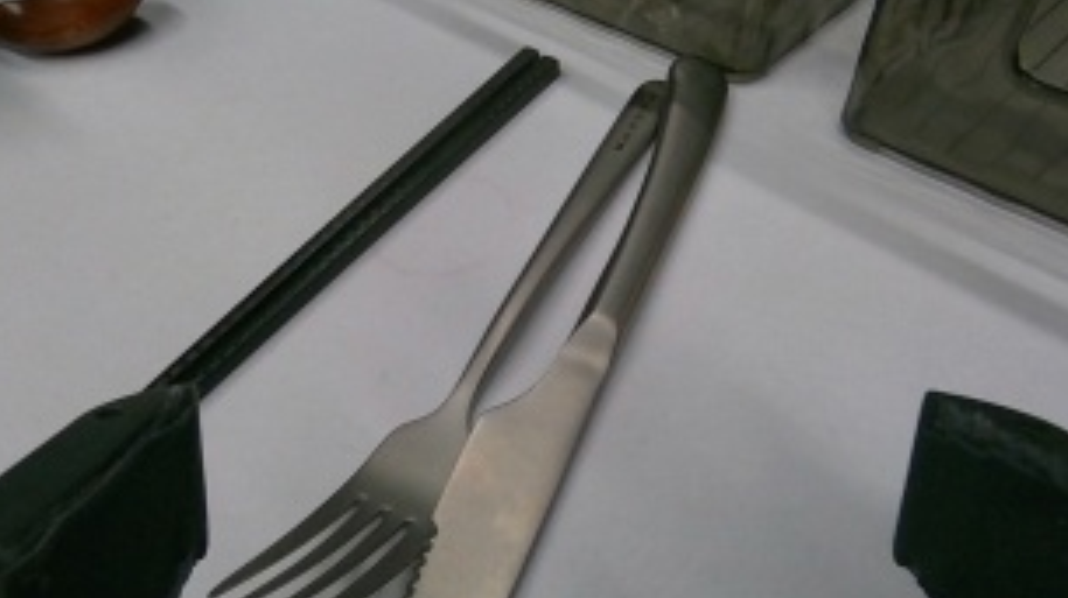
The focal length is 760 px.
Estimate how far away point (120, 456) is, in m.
0.073
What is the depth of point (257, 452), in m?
0.169
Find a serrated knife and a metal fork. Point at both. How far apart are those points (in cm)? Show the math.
Serrated knife: pixel (526, 435), depth ≈ 16.2 cm
Metal fork: pixel (372, 522), depth ≈ 15.4 cm
Offset across the image ≈ 3.6 cm
Depth offset = 16.2 - 15.4 = 0.8 cm
Straight-line distance = sqrt(offset across the image^2 + depth offset^2) = sqrt(3.6^2 + 0.8^2) = 3.7 cm
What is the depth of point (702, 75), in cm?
22.1
